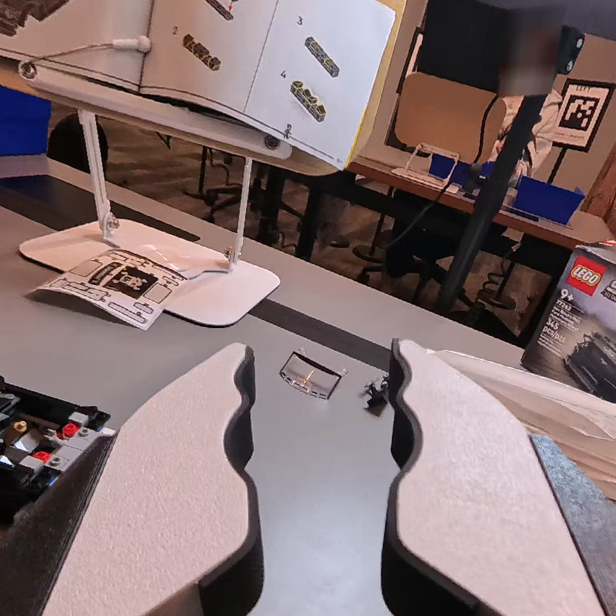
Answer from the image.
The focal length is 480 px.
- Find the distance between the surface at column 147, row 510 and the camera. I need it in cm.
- ~7.4 centimetres
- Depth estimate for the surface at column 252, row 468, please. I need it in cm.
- ~29.5 centimetres
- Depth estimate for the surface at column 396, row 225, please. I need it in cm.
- ~222.7 centimetres
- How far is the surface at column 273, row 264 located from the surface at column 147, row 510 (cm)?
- ~55.7 centimetres
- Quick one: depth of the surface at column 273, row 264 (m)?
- ~0.625 metres
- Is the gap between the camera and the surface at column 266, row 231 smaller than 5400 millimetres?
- Yes
